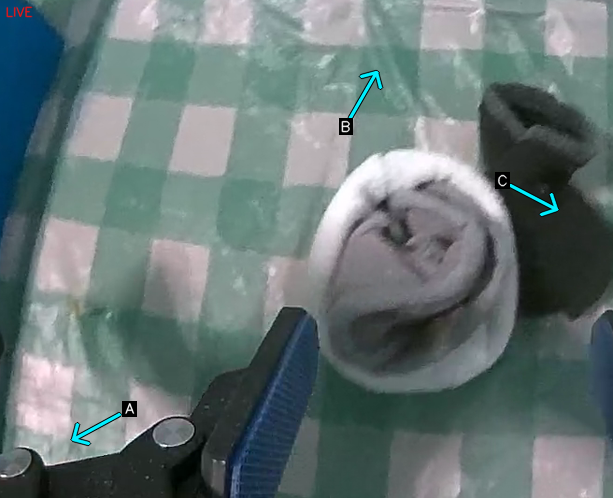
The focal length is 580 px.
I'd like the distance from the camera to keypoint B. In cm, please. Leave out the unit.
26.2
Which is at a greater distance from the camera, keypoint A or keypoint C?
keypoint A
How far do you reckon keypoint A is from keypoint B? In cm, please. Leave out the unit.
23.0
